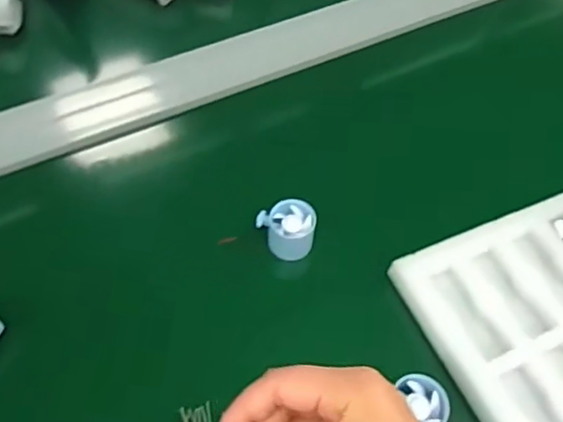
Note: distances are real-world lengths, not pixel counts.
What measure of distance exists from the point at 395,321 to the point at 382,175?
470 mm

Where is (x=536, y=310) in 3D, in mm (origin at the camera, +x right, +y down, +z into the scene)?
(276, 105, 660)

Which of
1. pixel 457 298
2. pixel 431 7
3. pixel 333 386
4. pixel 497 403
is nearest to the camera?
pixel 333 386

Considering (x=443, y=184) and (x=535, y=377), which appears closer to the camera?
(x=535, y=377)

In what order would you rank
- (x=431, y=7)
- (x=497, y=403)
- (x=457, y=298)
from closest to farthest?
(x=497, y=403), (x=457, y=298), (x=431, y=7)

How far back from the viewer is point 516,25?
3.581ft

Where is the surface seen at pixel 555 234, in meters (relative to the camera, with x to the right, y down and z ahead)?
(0.330, 0.027, 0.727)

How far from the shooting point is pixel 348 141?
3.582 feet

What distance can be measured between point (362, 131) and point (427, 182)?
0.511 ft

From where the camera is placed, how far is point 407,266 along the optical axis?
2.263ft

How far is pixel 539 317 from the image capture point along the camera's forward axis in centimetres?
65.7

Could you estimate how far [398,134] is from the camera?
1.113 m

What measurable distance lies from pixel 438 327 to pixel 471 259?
0.104 m

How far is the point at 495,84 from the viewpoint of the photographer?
1.136 m

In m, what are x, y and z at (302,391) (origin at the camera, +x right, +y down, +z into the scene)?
(0.009, 0.077, 0.261)

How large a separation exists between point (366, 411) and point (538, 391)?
0.458m

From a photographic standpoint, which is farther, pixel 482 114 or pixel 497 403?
pixel 482 114

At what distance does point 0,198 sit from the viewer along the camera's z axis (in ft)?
2.948

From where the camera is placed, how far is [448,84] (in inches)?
43.63

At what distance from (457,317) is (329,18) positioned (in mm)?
614

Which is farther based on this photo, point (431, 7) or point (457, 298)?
point (431, 7)

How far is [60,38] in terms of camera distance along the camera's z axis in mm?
1136

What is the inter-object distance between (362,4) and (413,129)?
9.88 inches
